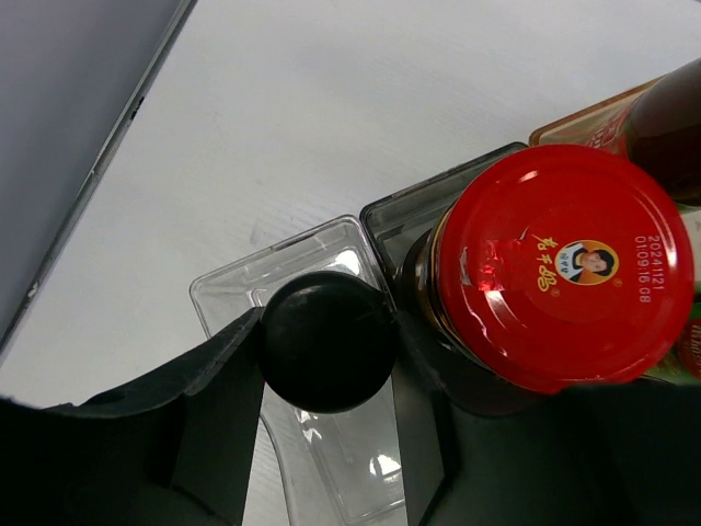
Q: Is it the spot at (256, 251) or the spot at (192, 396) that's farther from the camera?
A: The spot at (256, 251).
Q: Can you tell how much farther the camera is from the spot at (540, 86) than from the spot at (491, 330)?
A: 147 mm.
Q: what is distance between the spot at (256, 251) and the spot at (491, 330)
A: 173 mm.
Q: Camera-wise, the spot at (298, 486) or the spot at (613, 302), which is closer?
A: The spot at (613, 302).
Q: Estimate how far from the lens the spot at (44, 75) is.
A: 232 mm.
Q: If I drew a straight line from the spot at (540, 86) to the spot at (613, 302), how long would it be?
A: 196 mm.
